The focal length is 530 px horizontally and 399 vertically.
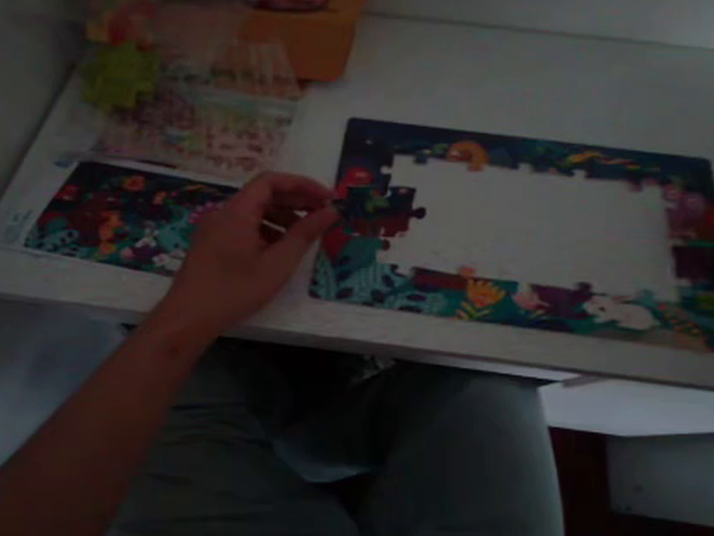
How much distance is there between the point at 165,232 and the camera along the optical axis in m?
0.390

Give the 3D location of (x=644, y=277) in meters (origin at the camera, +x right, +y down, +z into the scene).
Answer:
(0.211, 0.011, 0.442)

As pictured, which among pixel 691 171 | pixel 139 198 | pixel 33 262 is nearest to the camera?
pixel 33 262

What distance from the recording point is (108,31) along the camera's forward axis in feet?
1.433

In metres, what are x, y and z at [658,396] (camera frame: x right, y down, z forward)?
(0.525, 0.304, 1.038)

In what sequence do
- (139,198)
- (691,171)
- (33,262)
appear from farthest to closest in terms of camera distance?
(691,171) > (139,198) > (33,262)

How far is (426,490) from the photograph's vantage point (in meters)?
0.487

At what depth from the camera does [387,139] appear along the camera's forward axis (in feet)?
1.556

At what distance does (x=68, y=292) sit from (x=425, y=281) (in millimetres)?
267

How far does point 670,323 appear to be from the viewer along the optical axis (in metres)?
0.424

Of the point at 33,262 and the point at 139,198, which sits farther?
the point at 139,198

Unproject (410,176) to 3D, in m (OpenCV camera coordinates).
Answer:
(0.041, -0.098, 0.457)

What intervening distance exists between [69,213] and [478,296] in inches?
12.54

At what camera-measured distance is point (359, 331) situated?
38.0cm

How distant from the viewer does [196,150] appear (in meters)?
0.436

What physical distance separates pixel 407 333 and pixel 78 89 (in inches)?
15.01

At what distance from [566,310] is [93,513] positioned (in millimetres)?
353

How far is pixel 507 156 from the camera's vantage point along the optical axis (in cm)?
48.6

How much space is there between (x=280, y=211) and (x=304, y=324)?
105mm

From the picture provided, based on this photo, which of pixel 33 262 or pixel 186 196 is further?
pixel 186 196

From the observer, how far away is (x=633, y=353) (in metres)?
0.408

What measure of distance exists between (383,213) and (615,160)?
0.244 metres
